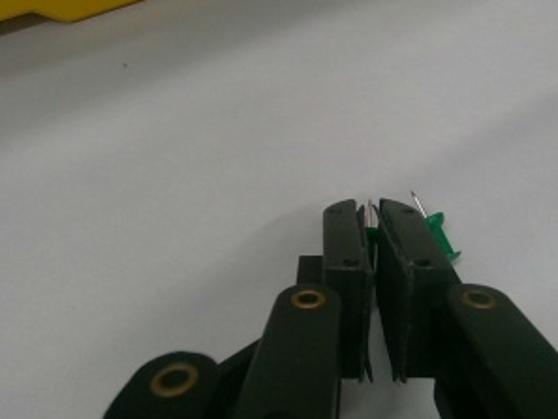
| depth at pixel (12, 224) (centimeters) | 12.4 |
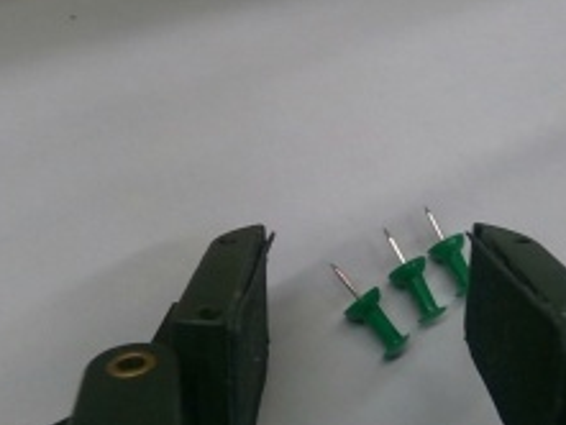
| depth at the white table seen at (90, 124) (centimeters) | 13.9 |
